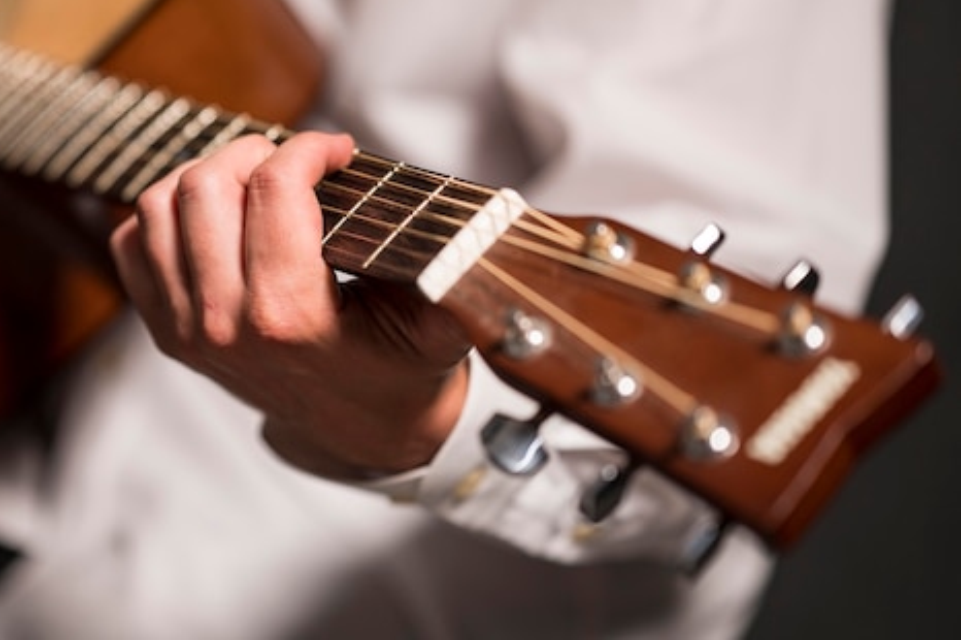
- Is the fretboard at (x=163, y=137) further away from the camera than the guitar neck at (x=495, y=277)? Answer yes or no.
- yes
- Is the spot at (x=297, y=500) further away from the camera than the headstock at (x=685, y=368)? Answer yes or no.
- yes
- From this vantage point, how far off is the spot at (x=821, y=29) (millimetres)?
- 911 millimetres
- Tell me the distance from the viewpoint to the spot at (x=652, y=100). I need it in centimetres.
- 90.3 centimetres
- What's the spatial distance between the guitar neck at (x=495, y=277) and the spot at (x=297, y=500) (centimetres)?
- 31.6 centimetres
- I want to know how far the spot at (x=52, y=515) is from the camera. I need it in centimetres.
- 99.4 centimetres
